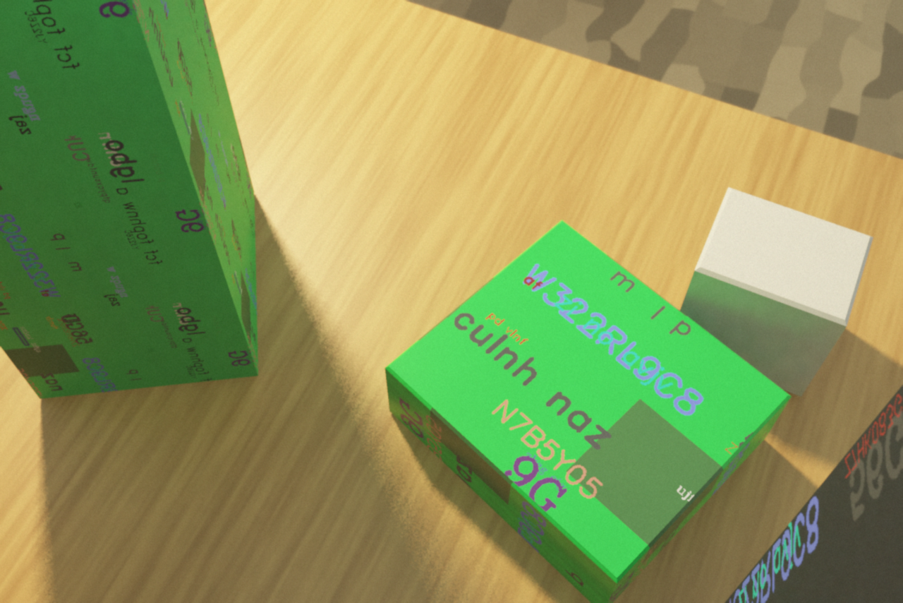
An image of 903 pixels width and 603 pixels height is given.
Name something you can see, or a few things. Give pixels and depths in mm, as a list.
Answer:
- box (583, 409): 260 mm

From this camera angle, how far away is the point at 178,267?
246mm

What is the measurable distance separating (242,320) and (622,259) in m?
0.121

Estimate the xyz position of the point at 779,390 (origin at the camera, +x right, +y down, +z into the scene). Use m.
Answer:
(0.086, 0.023, 0.263)

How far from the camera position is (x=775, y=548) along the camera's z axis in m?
0.200

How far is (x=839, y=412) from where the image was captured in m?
0.290

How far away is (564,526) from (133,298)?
0.121 metres

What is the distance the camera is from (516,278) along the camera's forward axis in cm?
28.2

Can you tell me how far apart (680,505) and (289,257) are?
14.4 cm

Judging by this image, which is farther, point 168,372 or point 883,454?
point 168,372

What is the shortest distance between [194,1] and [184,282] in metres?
0.069

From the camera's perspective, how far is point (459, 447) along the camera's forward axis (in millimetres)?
262

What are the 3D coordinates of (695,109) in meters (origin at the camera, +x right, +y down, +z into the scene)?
(0.085, -0.067, 0.353)

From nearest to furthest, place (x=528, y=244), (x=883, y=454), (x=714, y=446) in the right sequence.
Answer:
(x=883, y=454), (x=714, y=446), (x=528, y=244)

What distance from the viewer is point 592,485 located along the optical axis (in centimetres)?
24.9

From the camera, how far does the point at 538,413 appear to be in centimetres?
26.0

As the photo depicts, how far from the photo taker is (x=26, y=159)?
208 mm

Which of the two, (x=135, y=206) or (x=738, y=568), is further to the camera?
(x=738, y=568)
